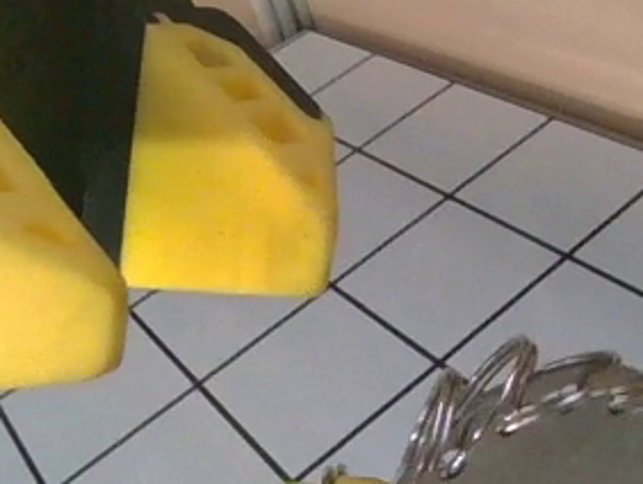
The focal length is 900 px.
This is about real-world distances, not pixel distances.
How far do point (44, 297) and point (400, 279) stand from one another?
43.4cm

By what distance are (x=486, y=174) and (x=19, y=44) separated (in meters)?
0.45

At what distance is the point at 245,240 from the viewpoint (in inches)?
6.57

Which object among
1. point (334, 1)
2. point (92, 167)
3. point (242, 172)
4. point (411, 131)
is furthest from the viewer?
point (334, 1)

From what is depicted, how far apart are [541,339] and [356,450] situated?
0.11 metres

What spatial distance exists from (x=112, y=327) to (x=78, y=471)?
0.41 meters

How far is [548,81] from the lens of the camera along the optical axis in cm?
64.3

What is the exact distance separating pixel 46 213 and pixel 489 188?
0.48 meters

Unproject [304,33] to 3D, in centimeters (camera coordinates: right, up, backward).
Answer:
(-1.6, 19.5, -83.5)

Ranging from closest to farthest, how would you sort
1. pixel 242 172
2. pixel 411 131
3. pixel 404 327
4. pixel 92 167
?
pixel 242 172 < pixel 92 167 < pixel 404 327 < pixel 411 131

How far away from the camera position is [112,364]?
0.12m

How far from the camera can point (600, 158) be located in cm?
57.1

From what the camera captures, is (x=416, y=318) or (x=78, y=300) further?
(x=416, y=318)

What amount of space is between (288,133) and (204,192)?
2.0 centimetres

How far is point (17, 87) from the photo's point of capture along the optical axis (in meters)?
0.18

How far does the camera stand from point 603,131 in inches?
23.54

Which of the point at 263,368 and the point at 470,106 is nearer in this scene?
the point at 263,368

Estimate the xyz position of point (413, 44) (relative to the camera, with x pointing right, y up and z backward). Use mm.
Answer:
(78, 167, -756)

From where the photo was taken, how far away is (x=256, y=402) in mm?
501

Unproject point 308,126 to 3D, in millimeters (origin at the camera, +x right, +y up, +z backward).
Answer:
(-2, 22, -174)

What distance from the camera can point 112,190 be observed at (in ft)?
0.61

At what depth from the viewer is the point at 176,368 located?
540mm

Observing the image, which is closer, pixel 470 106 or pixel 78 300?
pixel 78 300
